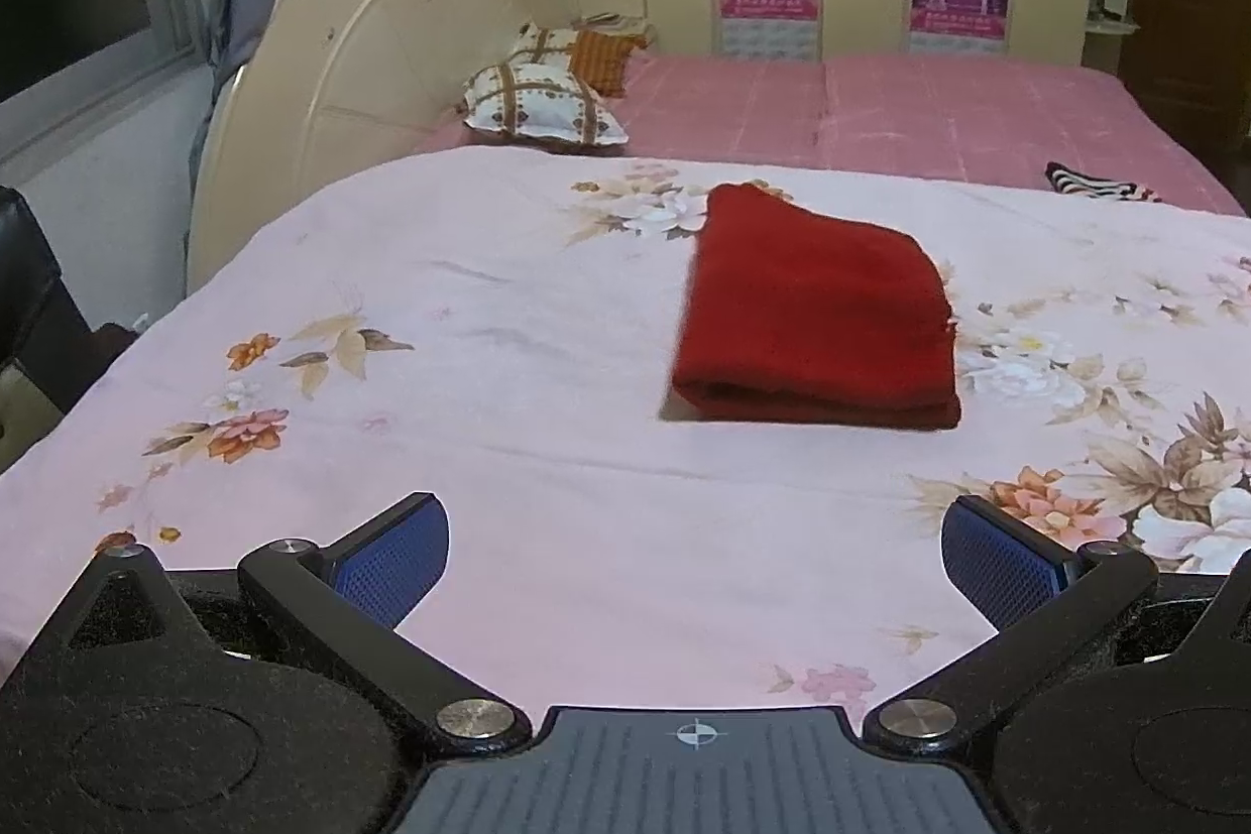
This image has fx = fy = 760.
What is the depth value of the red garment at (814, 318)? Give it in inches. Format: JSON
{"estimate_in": 22.6}

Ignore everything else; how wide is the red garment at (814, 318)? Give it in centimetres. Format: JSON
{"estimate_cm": 21.4}

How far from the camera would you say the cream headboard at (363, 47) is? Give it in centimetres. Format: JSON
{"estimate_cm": 146.9}

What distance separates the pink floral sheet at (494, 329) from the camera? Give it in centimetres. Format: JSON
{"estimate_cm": 64.2}

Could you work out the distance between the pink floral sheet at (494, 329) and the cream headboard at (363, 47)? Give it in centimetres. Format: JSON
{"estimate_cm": 117.0}

